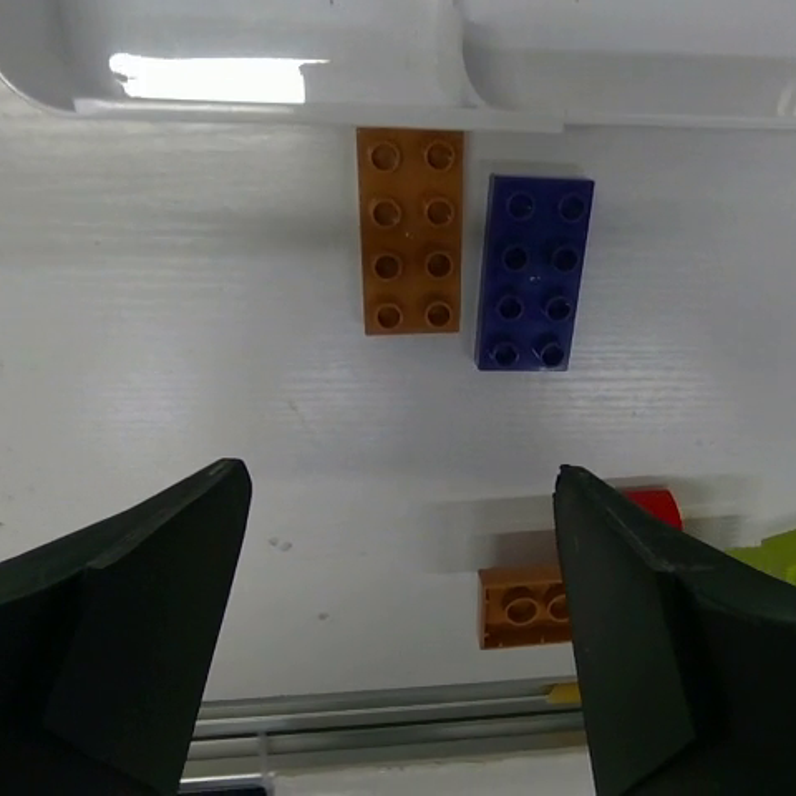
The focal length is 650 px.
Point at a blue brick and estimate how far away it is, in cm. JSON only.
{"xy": [534, 271], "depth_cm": 21.0}
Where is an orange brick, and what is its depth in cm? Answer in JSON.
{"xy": [412, 232], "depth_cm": 20.1}
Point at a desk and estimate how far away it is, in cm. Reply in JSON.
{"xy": [140, 332], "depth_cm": 21.5}
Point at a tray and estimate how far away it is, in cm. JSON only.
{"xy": [685, 92], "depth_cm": 19.6}
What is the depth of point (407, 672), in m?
0.292
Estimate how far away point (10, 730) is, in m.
0.068
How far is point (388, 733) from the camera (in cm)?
30.6
